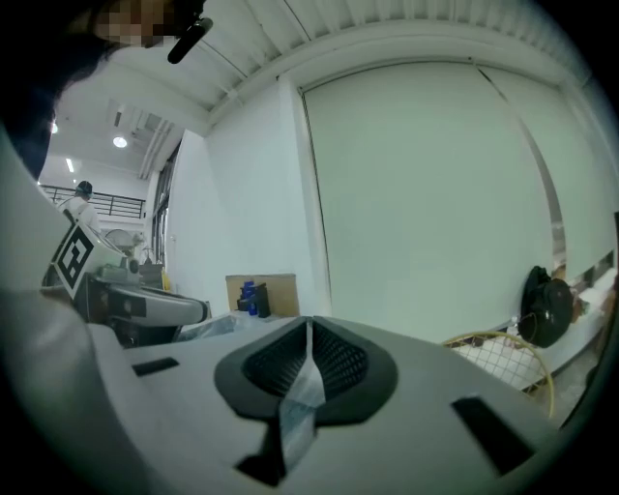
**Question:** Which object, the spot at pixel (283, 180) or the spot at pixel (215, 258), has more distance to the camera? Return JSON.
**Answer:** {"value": "spot at pixel (215, 258)"}

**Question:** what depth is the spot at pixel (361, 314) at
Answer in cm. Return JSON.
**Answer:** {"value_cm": 72.2}

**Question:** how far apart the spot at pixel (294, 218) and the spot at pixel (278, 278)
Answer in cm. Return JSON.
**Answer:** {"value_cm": 31.6}

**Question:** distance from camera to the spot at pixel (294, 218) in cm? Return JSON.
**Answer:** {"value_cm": 70.8}

